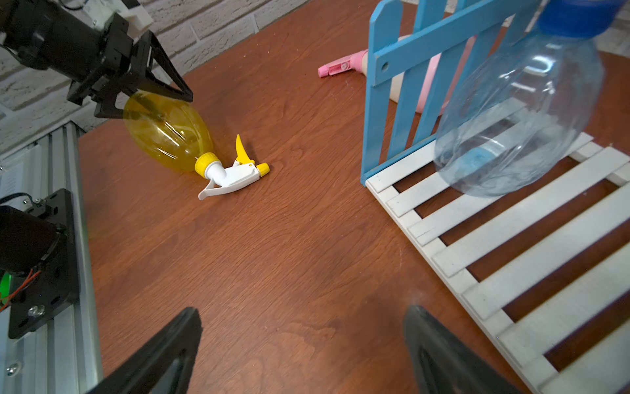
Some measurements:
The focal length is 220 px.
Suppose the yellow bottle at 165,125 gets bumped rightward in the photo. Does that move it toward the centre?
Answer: Yes
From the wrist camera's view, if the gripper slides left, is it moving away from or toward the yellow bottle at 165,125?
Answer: Toward
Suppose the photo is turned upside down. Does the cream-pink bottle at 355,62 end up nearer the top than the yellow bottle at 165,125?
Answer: No
